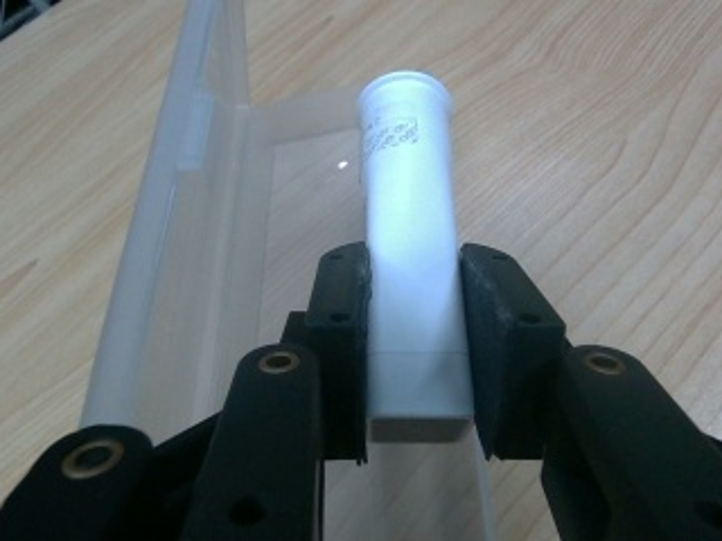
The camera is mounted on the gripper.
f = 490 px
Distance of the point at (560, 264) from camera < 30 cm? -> yes
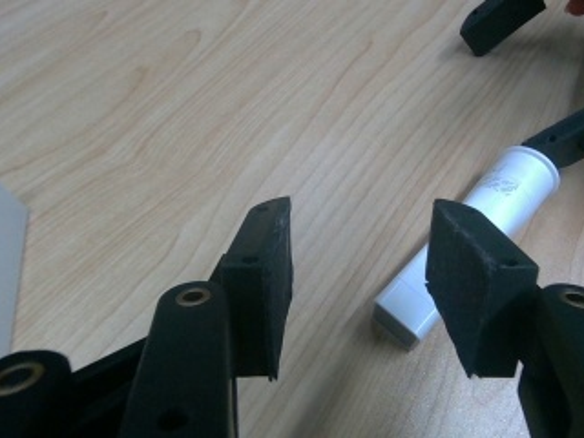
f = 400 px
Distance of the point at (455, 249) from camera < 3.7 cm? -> no
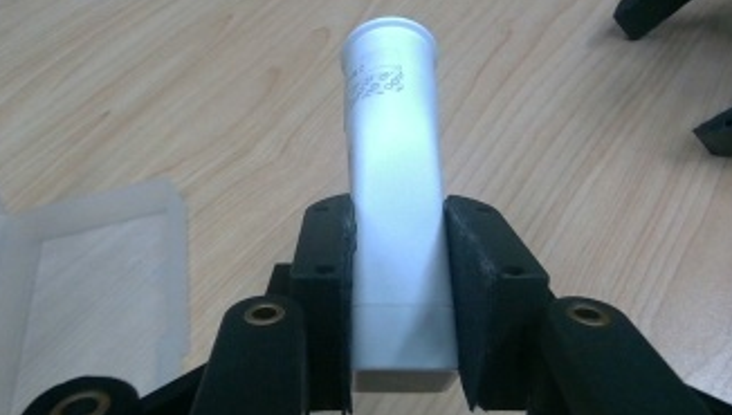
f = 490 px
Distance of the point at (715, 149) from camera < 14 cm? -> no
